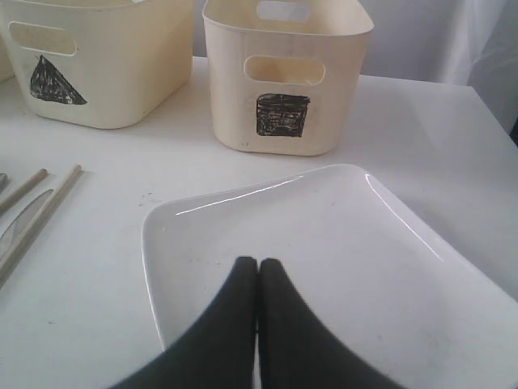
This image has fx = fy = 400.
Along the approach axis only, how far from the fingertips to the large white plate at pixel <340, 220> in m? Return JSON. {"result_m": 0.243}
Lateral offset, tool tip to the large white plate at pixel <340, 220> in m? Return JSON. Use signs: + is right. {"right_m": 0.082}
